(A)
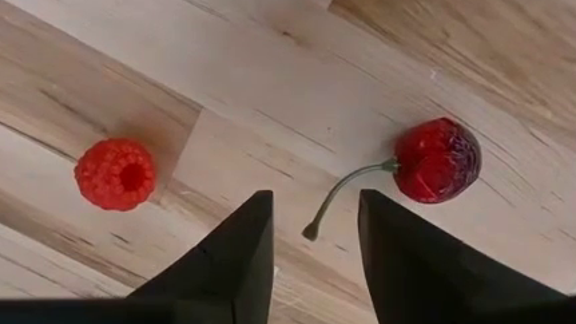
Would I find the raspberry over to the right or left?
Left.
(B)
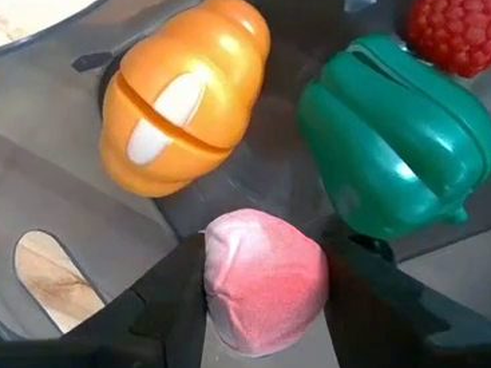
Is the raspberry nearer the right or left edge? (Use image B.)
Right.
